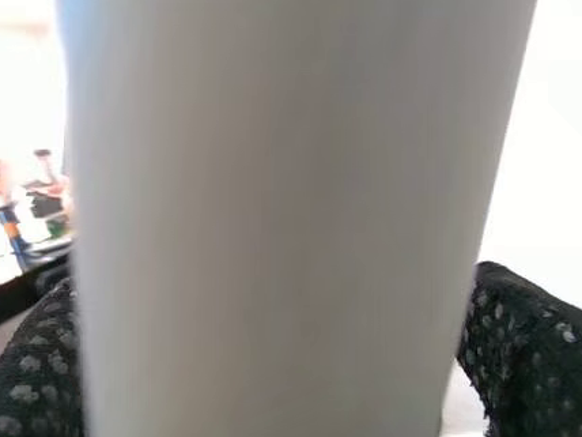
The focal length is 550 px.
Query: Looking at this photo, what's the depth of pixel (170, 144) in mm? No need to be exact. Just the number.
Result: 44
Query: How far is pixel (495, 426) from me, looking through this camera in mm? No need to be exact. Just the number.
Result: 83
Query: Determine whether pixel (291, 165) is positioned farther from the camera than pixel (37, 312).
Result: No
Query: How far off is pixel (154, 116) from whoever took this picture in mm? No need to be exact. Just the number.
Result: 43
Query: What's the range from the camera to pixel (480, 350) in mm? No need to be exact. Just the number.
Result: 90
